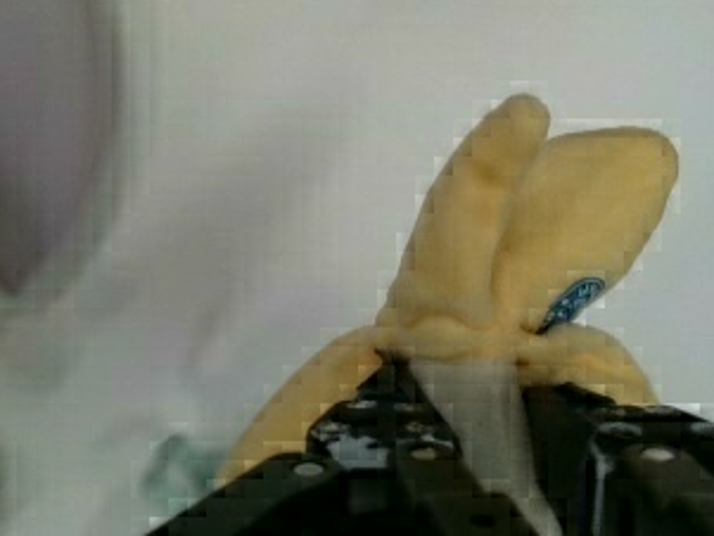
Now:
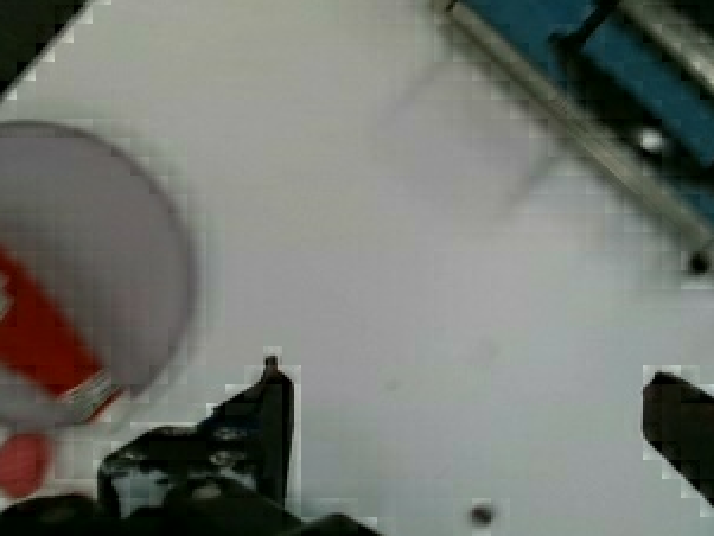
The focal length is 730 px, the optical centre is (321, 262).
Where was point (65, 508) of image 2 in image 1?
on the gripper
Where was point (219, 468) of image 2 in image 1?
on the gripper
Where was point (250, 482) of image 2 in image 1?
on the gripper
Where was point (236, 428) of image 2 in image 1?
on the gripper
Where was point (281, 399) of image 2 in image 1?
on the gripper
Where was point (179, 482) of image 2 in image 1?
on the gripper
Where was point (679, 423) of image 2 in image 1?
on the gripper
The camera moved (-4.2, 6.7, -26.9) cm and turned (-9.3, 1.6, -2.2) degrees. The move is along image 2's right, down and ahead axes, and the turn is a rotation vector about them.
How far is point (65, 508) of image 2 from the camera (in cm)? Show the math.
Match in image 1: it moves with the camera, so can't triangulate
Estimated depth ≈ 9.6 cm
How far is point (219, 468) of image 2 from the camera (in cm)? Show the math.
Match in image 1: it moves with the camera, so can't triangulate
Estimated depth ≈ 11.0 cm
